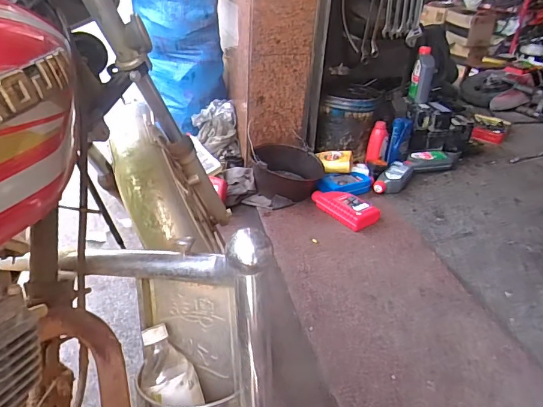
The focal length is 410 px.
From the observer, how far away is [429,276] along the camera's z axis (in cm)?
125.9

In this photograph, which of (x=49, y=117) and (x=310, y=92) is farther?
(x=310, y=92)

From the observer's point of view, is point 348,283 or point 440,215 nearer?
point 348,283

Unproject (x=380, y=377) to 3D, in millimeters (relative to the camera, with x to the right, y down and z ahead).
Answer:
(240, 383, 946)

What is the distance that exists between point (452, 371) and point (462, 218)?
27.33 inches

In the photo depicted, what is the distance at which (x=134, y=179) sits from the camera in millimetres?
658

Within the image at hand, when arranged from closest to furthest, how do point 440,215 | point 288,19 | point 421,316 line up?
point 421,316 < point 288,19 < point 440,215

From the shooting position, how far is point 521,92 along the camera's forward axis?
86.04 inches

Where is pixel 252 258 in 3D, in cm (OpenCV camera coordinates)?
(-1.9, 5.4, 41.3)

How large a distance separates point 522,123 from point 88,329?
8.210 feet

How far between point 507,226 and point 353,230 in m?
0.574

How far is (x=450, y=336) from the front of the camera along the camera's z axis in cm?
106.4

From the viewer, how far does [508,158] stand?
190.7 cm

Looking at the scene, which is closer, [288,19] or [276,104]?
[288,19]

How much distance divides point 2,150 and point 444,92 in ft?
8.304

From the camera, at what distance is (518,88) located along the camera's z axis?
2149 millimetres

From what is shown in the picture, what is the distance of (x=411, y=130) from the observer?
5.867ft

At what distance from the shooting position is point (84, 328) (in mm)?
512

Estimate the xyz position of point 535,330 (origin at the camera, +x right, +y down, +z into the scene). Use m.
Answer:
(0.682, 0.326, 1.104)

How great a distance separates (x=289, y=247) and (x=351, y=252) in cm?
19.4

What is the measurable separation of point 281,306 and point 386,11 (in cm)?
116.9

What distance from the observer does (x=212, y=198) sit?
89.4 cm

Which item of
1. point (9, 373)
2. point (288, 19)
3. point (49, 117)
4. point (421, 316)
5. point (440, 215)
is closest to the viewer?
point (49, 117)
